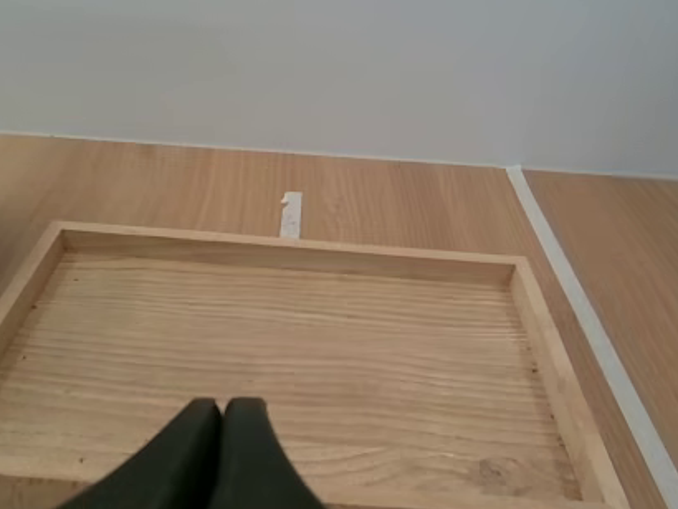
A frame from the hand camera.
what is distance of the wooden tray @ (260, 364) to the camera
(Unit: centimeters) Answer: About 29.1 cm.
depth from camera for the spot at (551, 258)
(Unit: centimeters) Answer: About 39.7 cm.
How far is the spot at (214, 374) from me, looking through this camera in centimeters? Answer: About 28.3 cm.
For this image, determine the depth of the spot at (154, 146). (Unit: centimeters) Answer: About 47.4 cm.
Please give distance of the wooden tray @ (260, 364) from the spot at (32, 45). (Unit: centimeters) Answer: About 29.9 cm.
